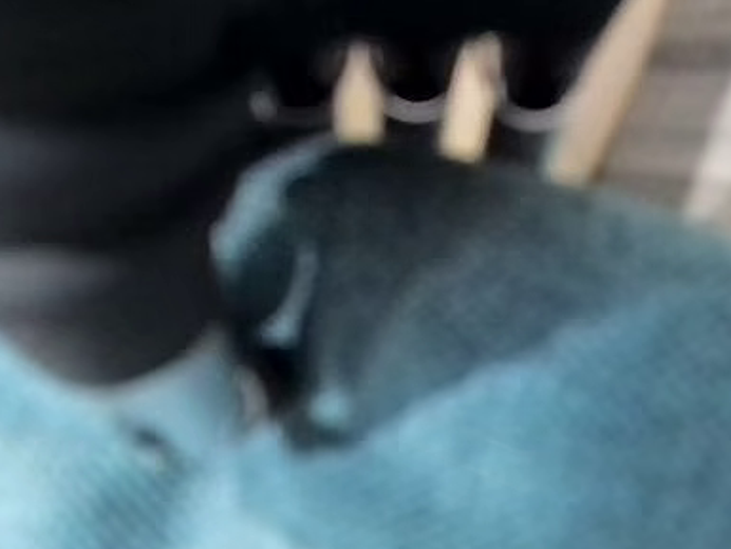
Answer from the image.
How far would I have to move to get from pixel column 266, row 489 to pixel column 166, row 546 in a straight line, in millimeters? About 22 millimeters.
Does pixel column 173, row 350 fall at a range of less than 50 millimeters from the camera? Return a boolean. False
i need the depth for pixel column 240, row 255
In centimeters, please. About 12.5 centimeters.
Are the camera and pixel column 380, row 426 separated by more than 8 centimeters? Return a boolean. True
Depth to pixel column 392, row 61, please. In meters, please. About 0.113 meters.
